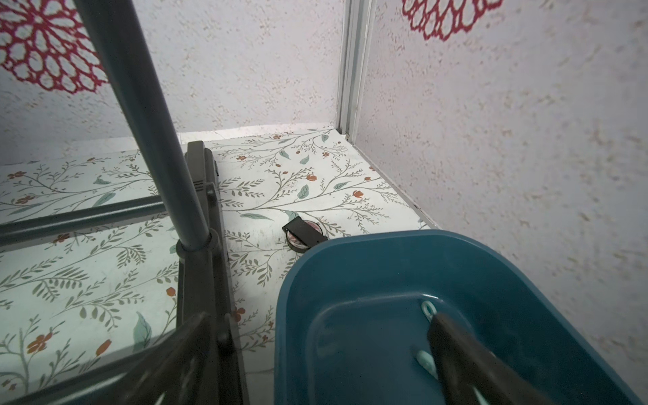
Q1. If the gripper moves 4.9 cm in the direction it points, is it still short of the dark teal bin at (350, 252), or not? True or false?
A1. True.

Q2. My fingers vs the dark teal bin at (350, 252): how far apart, left to right, in centimetres?
A2. 2.1 cm to the right.

